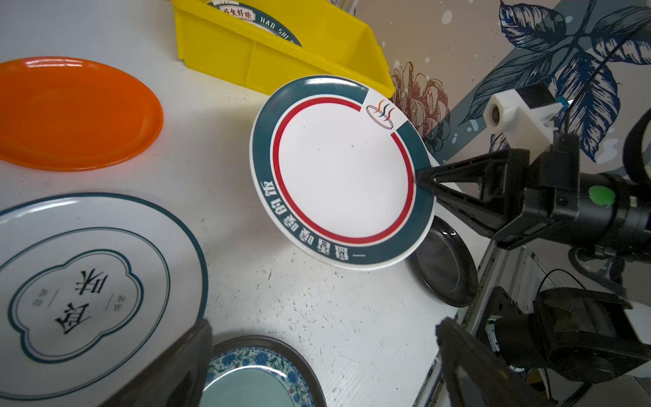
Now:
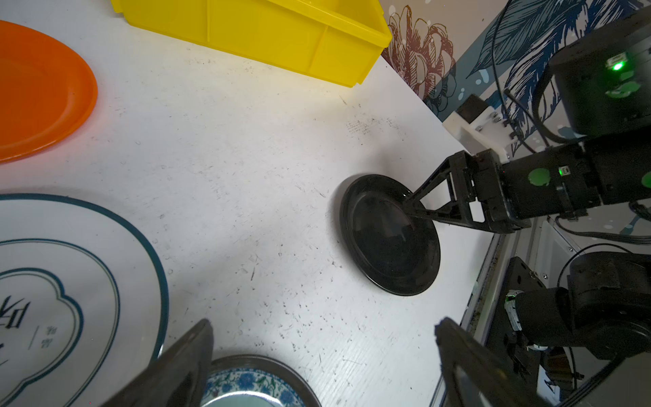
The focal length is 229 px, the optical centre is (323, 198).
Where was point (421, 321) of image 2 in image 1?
[409, 332]
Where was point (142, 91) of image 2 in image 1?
[193, 120]
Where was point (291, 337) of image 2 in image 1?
[298, 330]
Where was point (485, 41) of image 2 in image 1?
[474, 97]
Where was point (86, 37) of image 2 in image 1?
[155, 76]
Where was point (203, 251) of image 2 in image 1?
[233, 251]
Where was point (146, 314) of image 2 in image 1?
[190, 294]
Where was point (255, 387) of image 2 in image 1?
[268, 365]
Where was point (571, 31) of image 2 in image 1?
hidden
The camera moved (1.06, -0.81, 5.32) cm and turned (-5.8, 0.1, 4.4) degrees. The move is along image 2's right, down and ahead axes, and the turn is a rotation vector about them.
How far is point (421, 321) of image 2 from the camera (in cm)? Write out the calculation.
In image 1: (409, 332)
Lens distortion: small, but non-square pixels can throw off triangulation
Estimated depth ≈ 26.8 cm
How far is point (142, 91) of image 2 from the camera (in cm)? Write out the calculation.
In image 1: (193, 120)
Lens distortion: small
Without the rotation = (193, 120) rotated by (5.8, -0.1, -4.4) degrees = (181, 104)
Shift in x = 181 - 142 = 39 px
Pixels from centre = 181 - 323 = -142 px
Depth = (focal length * move right - pixels from centre * move ahead) / shift = (229 * 1.06 - (-142) * 5.32) / 39 = (242.74 - (-755.44)) / 39 = 998.18 / 39 = 25.6 cm
